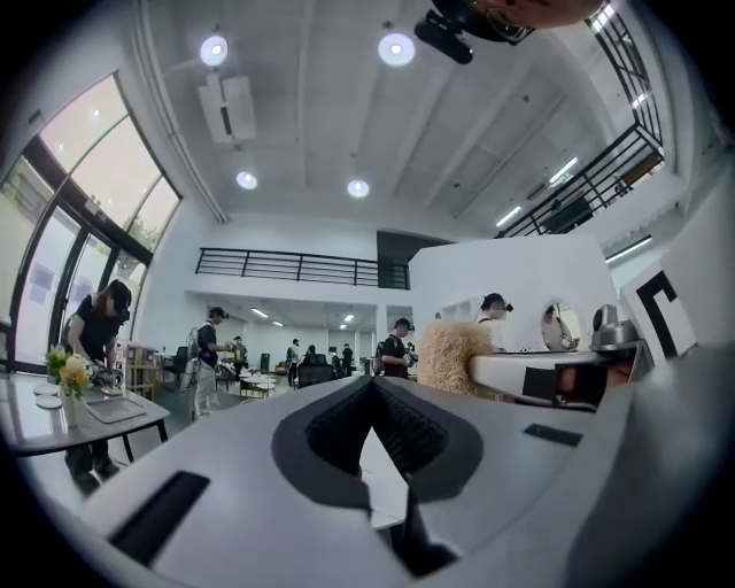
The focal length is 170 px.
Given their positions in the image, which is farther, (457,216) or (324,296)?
(457,216)

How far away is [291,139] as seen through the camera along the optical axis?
2.97 metres

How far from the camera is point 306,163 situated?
3646mm

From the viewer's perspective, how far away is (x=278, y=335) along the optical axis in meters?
5.56

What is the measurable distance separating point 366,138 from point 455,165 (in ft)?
8.26

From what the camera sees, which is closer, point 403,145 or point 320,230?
point 403,145

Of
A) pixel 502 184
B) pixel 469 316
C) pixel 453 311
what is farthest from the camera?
pixel 502 184

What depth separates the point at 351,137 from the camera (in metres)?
3.22

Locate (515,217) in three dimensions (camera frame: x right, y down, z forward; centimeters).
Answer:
(537.9, -270.8, 499.6)

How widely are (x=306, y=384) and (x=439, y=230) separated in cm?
587.2

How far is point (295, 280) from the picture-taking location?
13.357 feet

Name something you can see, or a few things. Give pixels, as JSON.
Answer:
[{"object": "scrubber", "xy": [451, 356]}]

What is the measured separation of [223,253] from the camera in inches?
149.72

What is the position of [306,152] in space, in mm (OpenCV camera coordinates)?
(-1530, -3376, 3411)

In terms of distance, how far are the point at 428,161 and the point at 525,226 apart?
3.00m

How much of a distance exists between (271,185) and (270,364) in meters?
5.58

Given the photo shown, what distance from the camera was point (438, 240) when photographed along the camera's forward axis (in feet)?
18.50

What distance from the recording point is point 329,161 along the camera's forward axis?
12.274 feet
